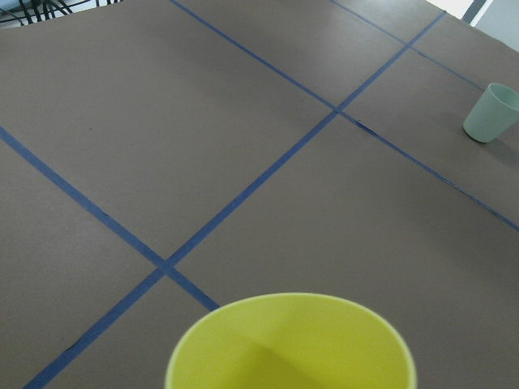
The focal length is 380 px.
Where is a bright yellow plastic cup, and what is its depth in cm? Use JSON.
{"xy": [287, 340], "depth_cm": 18.8}
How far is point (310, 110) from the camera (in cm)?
59.4
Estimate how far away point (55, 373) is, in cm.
28.0
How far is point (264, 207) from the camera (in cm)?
44.1
